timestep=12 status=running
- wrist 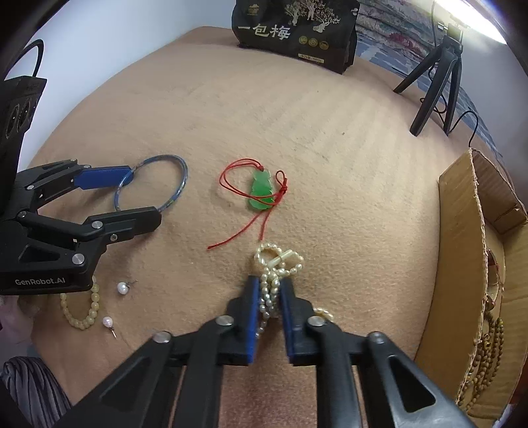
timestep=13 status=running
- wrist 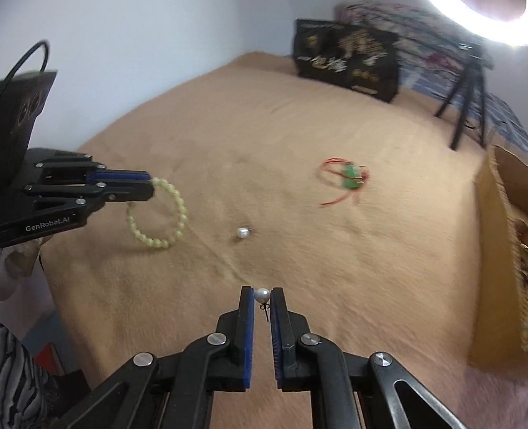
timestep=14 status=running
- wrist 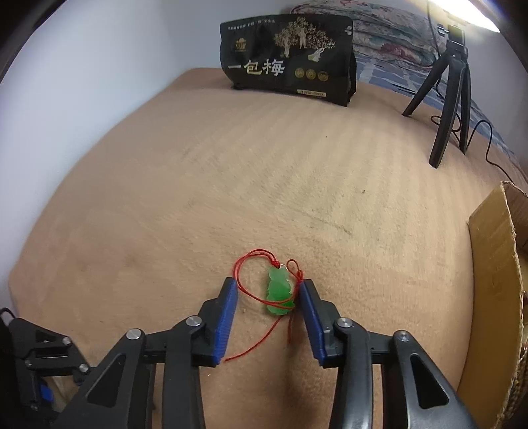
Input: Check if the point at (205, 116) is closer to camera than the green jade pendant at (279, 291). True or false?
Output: False.
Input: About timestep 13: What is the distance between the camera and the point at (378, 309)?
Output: The depth is 14.7 cm.
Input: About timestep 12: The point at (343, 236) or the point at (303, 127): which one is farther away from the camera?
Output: The point at (303, 127) is farther.
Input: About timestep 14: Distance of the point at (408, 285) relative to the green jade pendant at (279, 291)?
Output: Roughly 9.3 cm in a straight line.
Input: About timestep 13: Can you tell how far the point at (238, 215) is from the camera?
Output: I'd say 21.7 cm.
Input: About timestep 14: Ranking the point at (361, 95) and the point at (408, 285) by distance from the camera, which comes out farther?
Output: The more distant is the point at (361, 95).
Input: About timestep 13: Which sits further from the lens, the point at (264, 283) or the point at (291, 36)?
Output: The more distant is the point at (291, 36).
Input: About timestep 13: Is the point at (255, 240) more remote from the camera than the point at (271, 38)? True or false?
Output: False.
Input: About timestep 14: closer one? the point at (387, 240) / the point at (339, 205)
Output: The point at (387, 240).
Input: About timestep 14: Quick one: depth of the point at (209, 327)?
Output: Depth: 7.1 cm.
